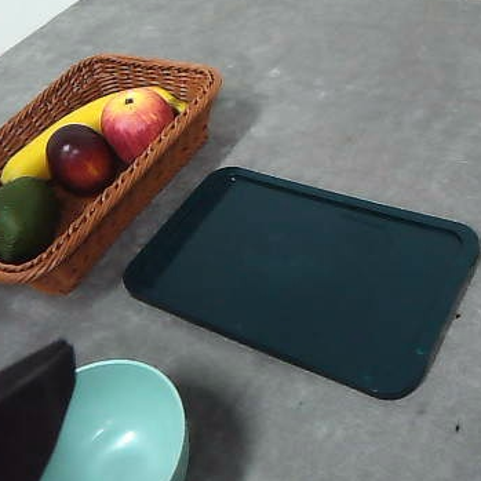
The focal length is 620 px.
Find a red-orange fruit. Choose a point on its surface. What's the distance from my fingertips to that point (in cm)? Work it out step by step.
Where the fingertips would meet: at (306, 358), depth ≈ 12.3 cm
Red-orange fruit: at (137, 124), depth ≈ 57.6 cm
Forward = object depth - fingertip depth = 57.6 - 12.3 = 45.3 cm
Right of the fingertips ≈ -15.4 cm
Down from the fingertips ≈ -10.8 cm
Straight-line distance = sqrt(forward^2 + right^2 + down^2) = sqrt(45.3^2 + (-15.4)^2 + (-10.8)^2) = 49.0 cm
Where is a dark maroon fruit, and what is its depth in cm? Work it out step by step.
Pixel: (82, 156)
Edge pixels: (54, 180), (105, 139)
Apparent size = sqrt((105 - 54)^2 + (180 - 139)^2) = 65 px
Physical size ≈ 6.0 cm
Depth = focal length * physical size / apparent size = 620 * 6.0 / 65 = 57.2 cm
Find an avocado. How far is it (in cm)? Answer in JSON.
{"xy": [22, 218], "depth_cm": 53.1}
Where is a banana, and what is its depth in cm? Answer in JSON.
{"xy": [36, 160], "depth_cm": 59.8}
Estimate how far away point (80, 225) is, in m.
0.50
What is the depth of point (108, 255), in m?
0.56
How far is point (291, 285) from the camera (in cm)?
49.0
